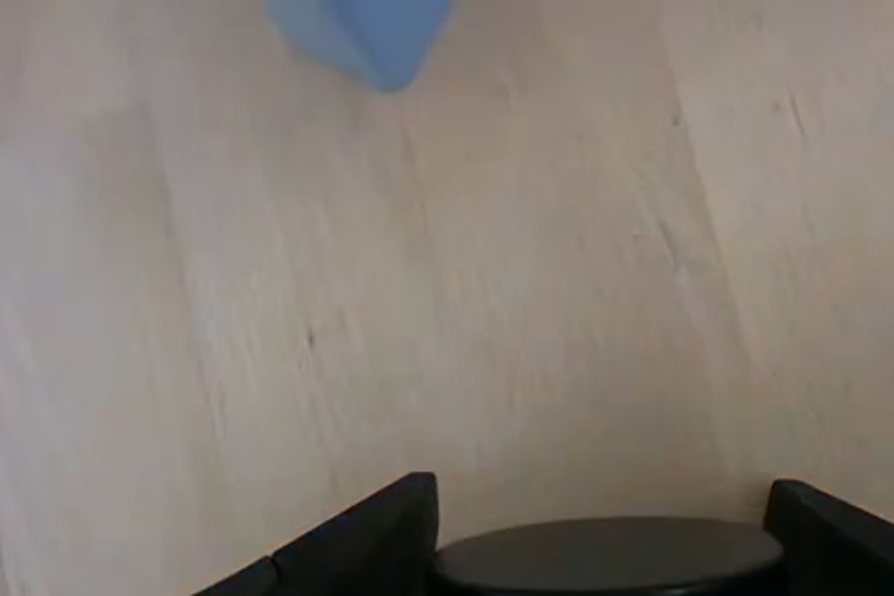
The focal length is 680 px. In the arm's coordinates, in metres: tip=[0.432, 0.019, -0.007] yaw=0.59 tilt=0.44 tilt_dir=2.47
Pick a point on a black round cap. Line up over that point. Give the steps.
Black round cap: pixel (606, 586)
Going straight down, the gripper lands at: (600, 505)
Offset right in the image ≈ 0.002 m
Offset up in the image ≈ -0.005 m
Image right, in the arm's axes = (cos(yaw), sin(yaw)) = (cos(0.59), sin(0.59)) = (0.831, 0.556)
Image up, in the arm's axes = (-sin(yaw), cos(yaw)) = (-0.556, 0.831)
Move = offset right × image right + offset up × image up = 0.002 × (0.831, 0.556) + (-0.005) × (-0.556, 0.831) = (0.004, -0.003) m
Goal = tip + move = (0.432, 0.019) + (0.004, -0.003) = (0.436, 0.016) m
Distance to move = √(0.004² + (-0.003)²) = 0.005 m
Lined up before the move (within 0.02 m)? 0.005 < 0.02, so yes
